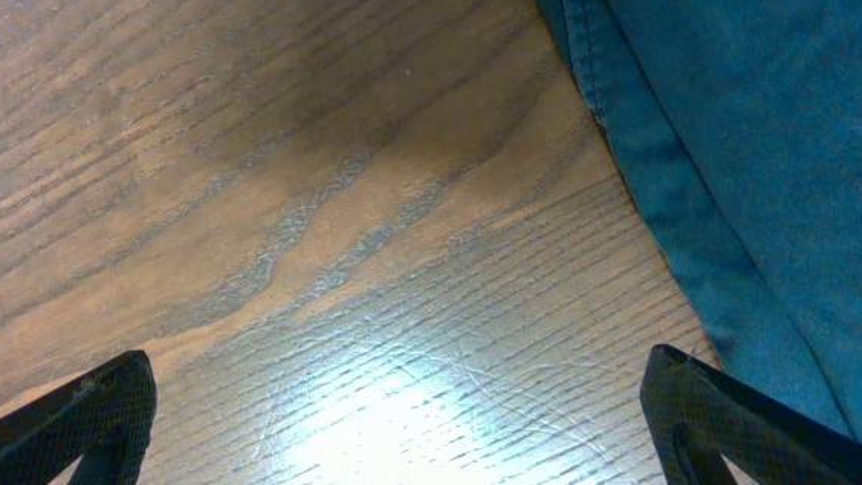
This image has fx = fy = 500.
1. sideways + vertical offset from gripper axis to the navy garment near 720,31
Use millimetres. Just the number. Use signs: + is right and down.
[102, -57]
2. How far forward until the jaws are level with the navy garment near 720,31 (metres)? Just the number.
0.092
